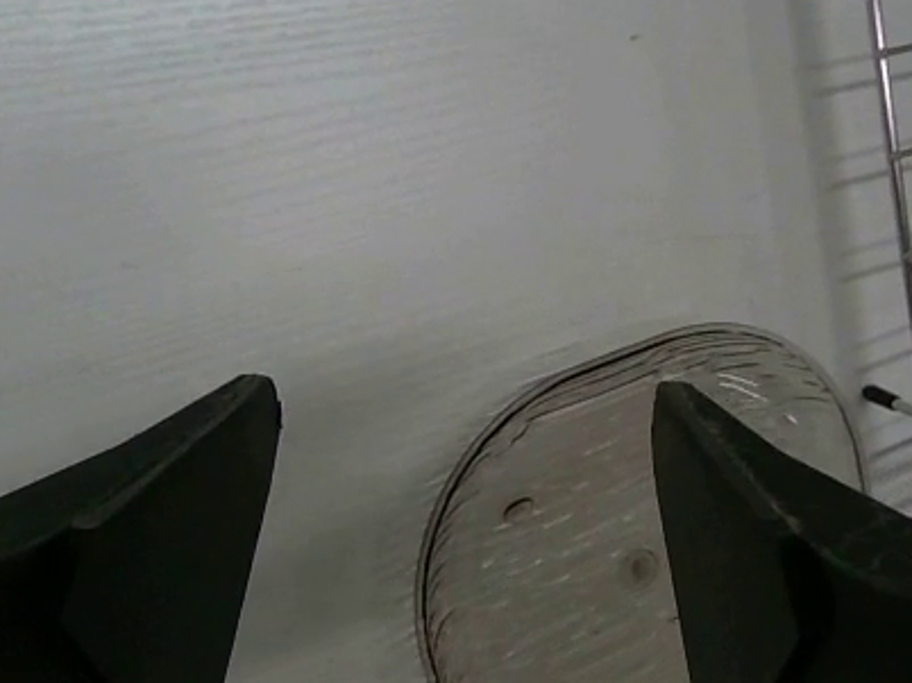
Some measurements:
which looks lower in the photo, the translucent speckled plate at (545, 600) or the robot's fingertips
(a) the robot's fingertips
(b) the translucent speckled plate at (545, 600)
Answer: (b)
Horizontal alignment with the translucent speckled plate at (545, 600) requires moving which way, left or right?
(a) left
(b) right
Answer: (b)
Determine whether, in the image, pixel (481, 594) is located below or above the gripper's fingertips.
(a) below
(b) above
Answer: (a)
